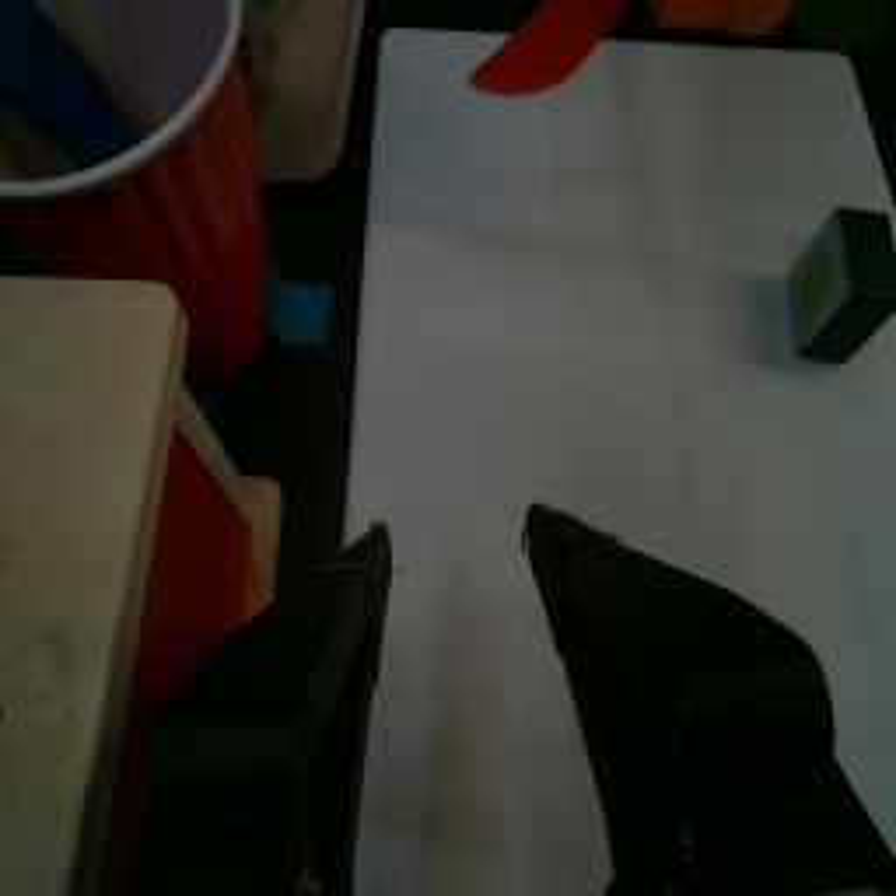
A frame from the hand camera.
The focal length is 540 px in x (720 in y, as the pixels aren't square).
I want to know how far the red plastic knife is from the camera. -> 0.286 m
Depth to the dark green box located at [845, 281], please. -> 0.205 m
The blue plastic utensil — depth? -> 0.161 m
